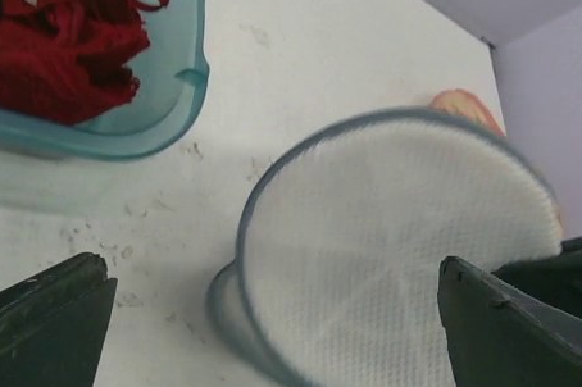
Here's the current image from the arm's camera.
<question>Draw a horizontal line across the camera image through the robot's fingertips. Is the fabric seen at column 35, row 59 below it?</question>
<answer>No</answer>
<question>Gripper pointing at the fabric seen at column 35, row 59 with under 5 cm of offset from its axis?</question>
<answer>No</answer>
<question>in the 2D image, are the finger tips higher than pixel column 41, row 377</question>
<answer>Yes</answer>
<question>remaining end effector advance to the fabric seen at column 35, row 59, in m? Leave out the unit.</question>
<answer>0.145</answer>
